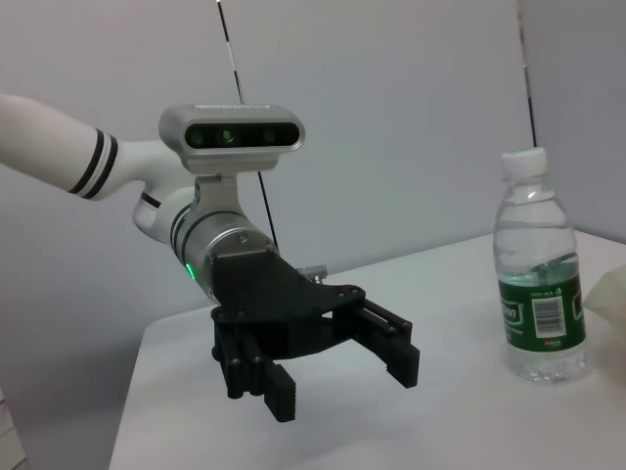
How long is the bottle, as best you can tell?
17.9 centimetres.
